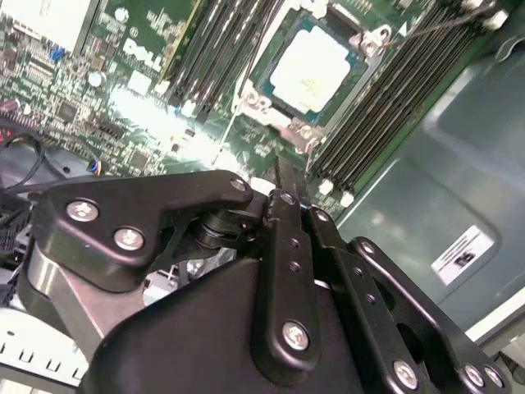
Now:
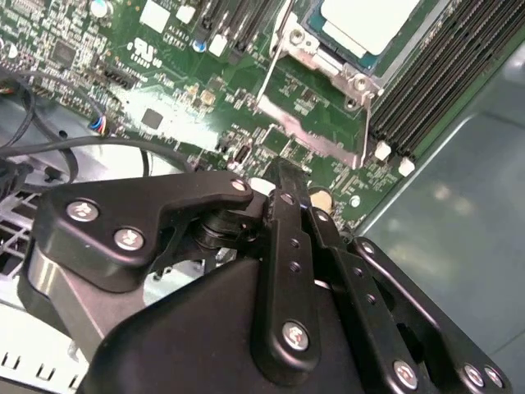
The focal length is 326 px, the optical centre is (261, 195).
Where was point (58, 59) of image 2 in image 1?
[63, 115]
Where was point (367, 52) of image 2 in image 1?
[309, 109]
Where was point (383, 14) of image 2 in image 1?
[320, 82]
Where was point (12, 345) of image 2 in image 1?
[27, 343]
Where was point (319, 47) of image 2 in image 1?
[271, 106]
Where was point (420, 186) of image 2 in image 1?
[363, 213]
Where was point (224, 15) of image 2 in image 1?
[194, 82]
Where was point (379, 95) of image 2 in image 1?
[322, 143]
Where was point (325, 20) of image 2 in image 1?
[274, 87]
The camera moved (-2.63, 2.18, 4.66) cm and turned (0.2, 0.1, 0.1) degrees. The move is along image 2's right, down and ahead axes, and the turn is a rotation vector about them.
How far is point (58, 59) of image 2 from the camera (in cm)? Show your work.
In image 1: (63, 115)
Lens distortion: small
Corrected for the turn = (63, 115) rotated by (-0.2, -0.1, -0.1) degrees = (62, 116)
Disparity in y = 116 - 59 = 57 px
Pixels from centre = 116 - 195 = -79 px
Depth = (focal length * move down - pixels from centre * move ahead) / disparity = (326 * 2.18 - (-79) * 4.66) / 57 = (710.68 - (-368.14)) / 57 = 1078.82 / 57 = 18.9 cm
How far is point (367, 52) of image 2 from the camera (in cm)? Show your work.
In image 1: (309, 109)
Lens distortion: small
Corrected for the turn = (309, 109) rotated by (-0.2, -0.1, -0.1) degrees = (308, 110)
Disparity in x = 308 - 367 = -59 px
Pixels from centre = 308 - 261 = 47 px
Depth = (focal length * move right - pixels from centre * move ahead) / disparity = (326 * (-2.63) - 47 * 4.66) / (-59) = (-857.38 - 219.02) / (-59) = -1076.4 / (-59) = 18.2 cm
